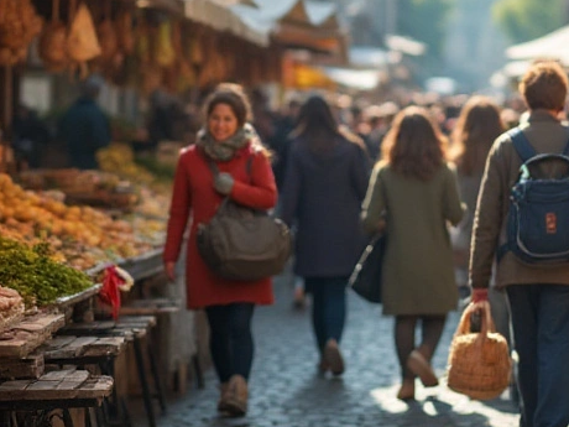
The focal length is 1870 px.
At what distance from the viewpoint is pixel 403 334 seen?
12722 mm

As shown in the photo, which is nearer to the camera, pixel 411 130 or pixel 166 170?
pixel 411 130

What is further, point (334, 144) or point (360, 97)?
point (360, 97)

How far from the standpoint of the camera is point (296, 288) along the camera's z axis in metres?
20.7

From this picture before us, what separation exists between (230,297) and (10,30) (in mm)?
3126

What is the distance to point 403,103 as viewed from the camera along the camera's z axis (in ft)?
142

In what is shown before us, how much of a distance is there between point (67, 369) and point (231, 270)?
2853 mm

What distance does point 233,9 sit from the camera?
19.7 meters

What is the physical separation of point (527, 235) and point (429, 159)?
295 cm

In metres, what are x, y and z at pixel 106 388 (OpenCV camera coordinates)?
(-0.74, 0.73, 7.99)

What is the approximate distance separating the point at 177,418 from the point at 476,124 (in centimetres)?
311

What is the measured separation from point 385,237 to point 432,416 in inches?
49.7

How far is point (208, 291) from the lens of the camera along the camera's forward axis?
11.7 m

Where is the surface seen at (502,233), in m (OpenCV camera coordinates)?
(1.18, 0.11, 10.07)

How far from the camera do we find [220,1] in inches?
529

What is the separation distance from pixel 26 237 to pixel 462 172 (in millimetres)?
3498

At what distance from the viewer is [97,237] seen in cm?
1292

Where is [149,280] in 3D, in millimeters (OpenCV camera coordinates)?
(-1001, 493, 14049)

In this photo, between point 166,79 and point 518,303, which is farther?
point 166,79

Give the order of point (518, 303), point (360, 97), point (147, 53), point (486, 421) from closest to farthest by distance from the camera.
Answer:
point (518, 303) → point (486, 421) → point (147, 53) → point (360, 97)

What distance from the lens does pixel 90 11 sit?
18.1 metres

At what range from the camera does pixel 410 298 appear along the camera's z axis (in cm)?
1254

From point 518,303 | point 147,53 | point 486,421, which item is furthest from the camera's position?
point 147,53
